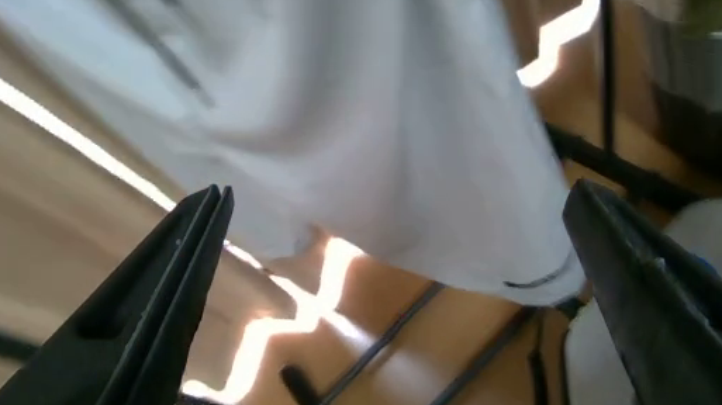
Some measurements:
The distance between the camera and pixel x=425, y=312 comes out to 86.6 centimetres.
The distance of pixel x=186, y=125 from pixel x=425, y=312 is about 61.1 centimetres.
A string stretched from pixel x=359, y=287 to pixel x=256, y=283 would measure 21.4 centimetres.
The estimated depth of pixel x=256, y=283 from the camera is 86.7 centimetres.
